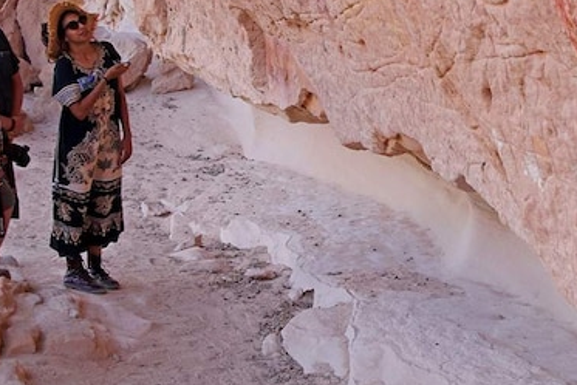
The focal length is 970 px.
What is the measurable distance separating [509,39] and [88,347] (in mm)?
2196

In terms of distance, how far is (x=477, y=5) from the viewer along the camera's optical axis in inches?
120

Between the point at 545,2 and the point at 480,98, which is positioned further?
the point at 480,98

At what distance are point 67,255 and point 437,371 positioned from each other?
6.61ft

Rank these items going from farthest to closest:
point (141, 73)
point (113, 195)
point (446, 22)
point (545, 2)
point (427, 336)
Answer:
point (141, 73) → point (113, 195) → point (427, 336) → point (446, 22) → point (545, 2)

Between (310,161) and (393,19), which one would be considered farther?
(310,161)

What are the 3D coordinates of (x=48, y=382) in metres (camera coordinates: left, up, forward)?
(0.89, -0.71, 3.82)

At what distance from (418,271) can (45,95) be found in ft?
21.3

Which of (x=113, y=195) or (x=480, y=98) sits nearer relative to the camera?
(x=480, y=98)

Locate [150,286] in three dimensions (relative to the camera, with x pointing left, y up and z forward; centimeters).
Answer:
(69, -47, 508)

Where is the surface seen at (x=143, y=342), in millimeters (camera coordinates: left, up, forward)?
(619, -640, 4333)

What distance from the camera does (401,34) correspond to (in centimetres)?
387

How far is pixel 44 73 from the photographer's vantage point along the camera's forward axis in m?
11.0

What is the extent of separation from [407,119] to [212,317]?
53.0 inches

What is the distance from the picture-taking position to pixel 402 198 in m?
6.07

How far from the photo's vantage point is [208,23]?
676 centimetres

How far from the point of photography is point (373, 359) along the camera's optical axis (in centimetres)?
384

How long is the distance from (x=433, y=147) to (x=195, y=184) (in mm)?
3668

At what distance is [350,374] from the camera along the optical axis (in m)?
3.81

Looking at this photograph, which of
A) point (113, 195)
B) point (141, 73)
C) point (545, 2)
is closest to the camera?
point (545, 2)

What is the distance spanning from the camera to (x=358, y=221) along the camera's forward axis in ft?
19.6

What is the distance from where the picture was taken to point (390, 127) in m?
4.45

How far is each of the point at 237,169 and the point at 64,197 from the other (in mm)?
3260
